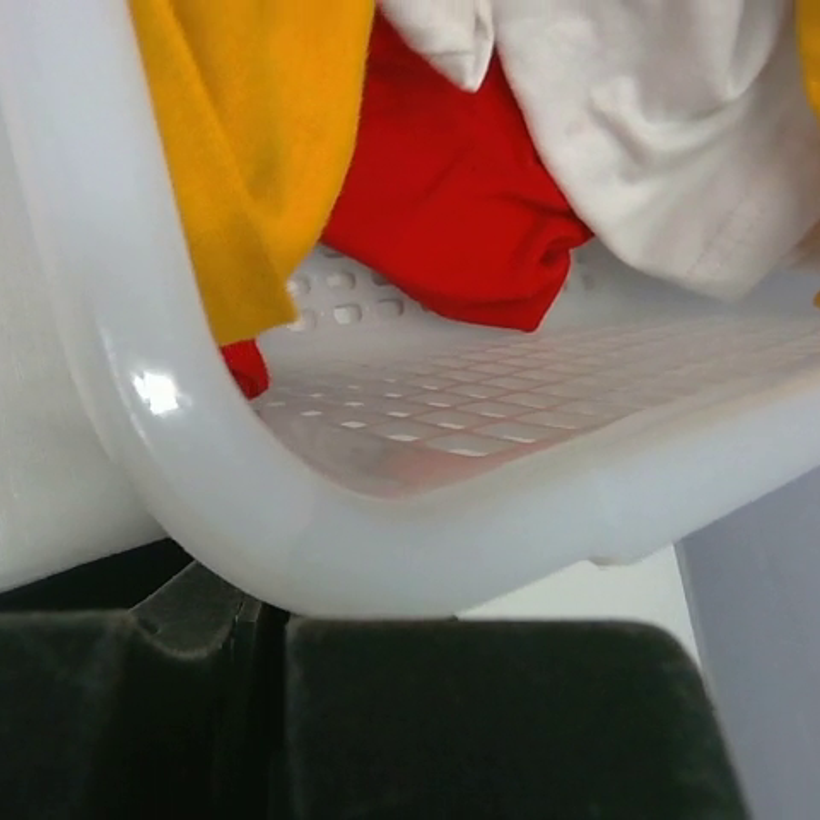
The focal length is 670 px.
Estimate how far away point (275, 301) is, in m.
0.091
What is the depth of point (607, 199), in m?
0.210
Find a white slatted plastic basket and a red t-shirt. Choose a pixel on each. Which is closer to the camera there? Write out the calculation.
White slatted plastic basket: at (332, 513), depth: about 7.2 cm
Red t-shirt: at (450, 207), depth: about 18.9 cm
Depths: 7.2 < 18.9
Closer to the camera: white slatted plastic basket
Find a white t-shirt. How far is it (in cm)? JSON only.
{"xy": [656, 154], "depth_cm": 20.0}
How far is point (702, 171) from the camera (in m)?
0.203
